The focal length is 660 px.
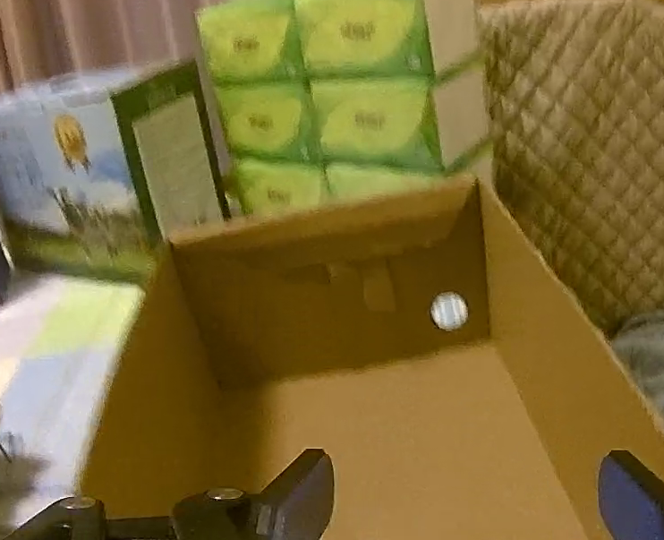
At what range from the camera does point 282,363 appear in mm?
473

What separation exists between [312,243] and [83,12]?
132.0cm

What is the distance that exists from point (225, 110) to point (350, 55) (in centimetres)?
17.4

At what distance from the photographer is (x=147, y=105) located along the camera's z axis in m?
0.59

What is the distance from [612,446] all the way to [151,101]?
0.50 meters

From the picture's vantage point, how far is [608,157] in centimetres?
71.4

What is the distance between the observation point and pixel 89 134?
23.14 inches

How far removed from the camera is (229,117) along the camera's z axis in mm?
668

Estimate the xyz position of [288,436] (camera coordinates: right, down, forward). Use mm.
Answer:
(-30, 108, 430)

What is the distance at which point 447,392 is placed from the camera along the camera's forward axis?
436 mm

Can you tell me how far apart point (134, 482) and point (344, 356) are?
225 millimetres

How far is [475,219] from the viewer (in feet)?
1.41

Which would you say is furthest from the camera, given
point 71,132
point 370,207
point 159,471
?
point 71,132

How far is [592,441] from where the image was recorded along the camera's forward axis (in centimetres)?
27.3

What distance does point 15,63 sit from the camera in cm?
142.3

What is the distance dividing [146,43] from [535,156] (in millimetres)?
1121

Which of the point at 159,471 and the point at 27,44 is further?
the point at 27,44

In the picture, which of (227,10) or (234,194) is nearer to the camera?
(227,10)

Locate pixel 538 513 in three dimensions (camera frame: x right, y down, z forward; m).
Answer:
(0.108, 0.132, 0.333)

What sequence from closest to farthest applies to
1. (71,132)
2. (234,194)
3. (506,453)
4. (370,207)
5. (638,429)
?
(638,429), (506,453), (370,207), (71,132), (234,194)

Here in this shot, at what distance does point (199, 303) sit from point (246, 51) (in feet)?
0.92

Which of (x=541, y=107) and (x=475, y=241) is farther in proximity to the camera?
(x=541, y=107)

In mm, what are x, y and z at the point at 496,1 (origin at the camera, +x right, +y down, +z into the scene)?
(174, -305, 697)
